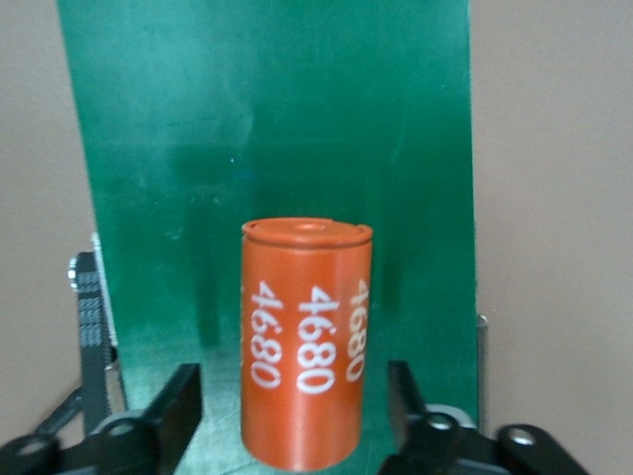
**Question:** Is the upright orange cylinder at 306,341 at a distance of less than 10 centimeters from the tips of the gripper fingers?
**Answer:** Yes

